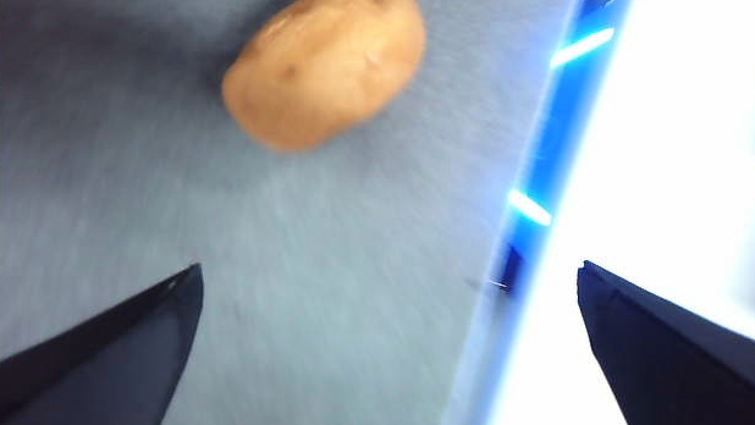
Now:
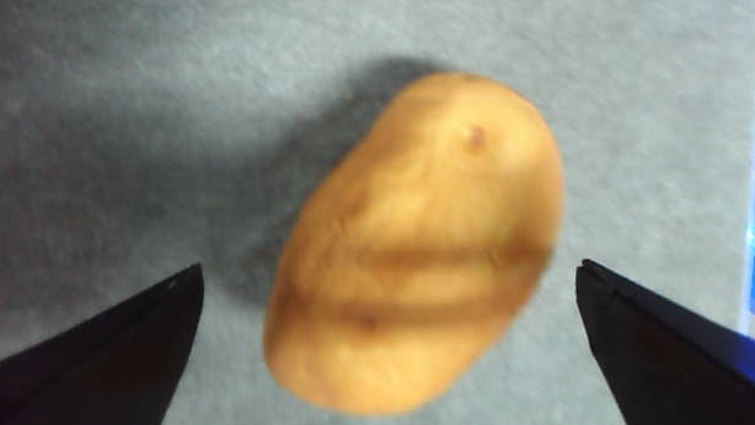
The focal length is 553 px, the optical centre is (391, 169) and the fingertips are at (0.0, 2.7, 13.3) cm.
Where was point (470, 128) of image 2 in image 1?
out of view
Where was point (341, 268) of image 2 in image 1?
[285, 36]
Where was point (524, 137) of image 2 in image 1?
[405, 8]
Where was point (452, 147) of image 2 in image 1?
out of view
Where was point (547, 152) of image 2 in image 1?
[416, 19]
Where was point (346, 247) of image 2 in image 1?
[291, 26]
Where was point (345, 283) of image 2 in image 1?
[284, 44]
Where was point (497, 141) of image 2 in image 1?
[390, 2]
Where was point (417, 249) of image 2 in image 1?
[330, 37]
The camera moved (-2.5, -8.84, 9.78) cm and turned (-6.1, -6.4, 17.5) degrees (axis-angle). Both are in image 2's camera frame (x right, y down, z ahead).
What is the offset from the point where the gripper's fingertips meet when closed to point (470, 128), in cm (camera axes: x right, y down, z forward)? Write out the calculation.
Same point in image 1: out of view, so can't triangulate
Depth ~ 12.9 cm
Right of the camera = (x - centre x) * depth / focal length = (470 - 391) * 12.9 / 553 = 1.8 cm
Down from the camera = (y - centre y) * depth / focal length = (128 - 169) * 12.9 / 553 = -1.0 cm
From the fingertips = (right, down, depth) - fingertips = (1.8, -1.0, 12.9) - (0.0, 2.7, 13.3) = (1.8, -3.7, -0.4) cm
Would closing now pinch that exact spot? no
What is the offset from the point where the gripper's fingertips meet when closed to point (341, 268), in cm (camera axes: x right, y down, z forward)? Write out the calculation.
Same point in image 1: (285, 36)
Lens distortion: small
Without the rotation = (285, 36) rotated by (6.1, 6.4, -17.5) degrees = (301, 6)
Parallax in y = 6 - 268 = -262 px
Pixels from centre = 6 - 169 = -163 px
Depth = (focal length * move down - pixels from centre * move ahead) / parallax = (553 * (-8.84) - (-163) * 9.78) / (-262) = (-4888.52 - (-1594.14)) / (-262) = -3294.38 / (-262) = 12.6 cm
Right of the camera = (x - centre x) * depth / focal length = (341 - 391) * 12.6 / 553 = -1.1 cm
Down from the camera = (y - centre y) * depth / focal length = (268 - 169) * 12.6 / 553 = 2.3 cm
From the fingertips = (right, down, depth) - fingertips = (-1.1, 2.3, 12.6) - (0.0, 2.7, 13.3) = (-1.1, -0.4, -0.7) cm
Would closing now pinch that exact spot? yes
